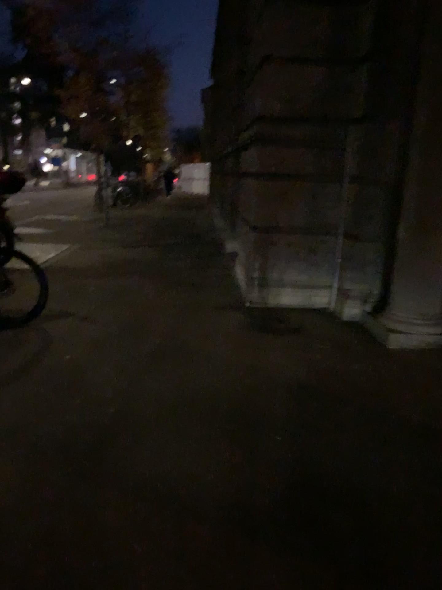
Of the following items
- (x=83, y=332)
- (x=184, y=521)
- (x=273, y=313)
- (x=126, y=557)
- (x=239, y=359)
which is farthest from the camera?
(x=273, y=313)

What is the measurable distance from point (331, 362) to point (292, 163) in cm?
209

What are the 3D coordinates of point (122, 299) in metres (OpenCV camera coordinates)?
(-0.97, 0.11, 4.86)

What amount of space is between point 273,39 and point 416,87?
1468 mm

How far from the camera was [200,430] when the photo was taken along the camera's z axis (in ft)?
8.38

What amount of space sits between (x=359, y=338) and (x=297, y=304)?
0.98m

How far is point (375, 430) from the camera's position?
2.62 m

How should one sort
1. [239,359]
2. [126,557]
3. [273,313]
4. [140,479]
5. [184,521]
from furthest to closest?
[273,313], [239,359], [140,479], [184,521], [126,557]

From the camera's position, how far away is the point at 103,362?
132 inches

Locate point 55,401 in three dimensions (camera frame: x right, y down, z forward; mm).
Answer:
(-932, 635, 2791)

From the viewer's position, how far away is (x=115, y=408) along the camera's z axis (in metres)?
2.74

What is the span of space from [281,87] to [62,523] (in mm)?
4046

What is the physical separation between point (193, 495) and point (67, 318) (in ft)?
8.40

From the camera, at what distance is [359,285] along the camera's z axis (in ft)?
15.1

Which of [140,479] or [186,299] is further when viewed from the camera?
[186,299]

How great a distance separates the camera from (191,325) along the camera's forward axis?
423 centimetres

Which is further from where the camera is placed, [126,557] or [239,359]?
[239,359]

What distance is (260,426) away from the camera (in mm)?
2627

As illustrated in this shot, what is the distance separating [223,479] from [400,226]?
266 centimetres

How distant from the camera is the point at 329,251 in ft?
15.9

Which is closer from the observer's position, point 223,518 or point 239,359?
point 223,518

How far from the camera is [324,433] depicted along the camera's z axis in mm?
2578

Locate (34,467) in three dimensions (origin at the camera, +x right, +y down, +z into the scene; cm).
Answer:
(-82, 79, 218)
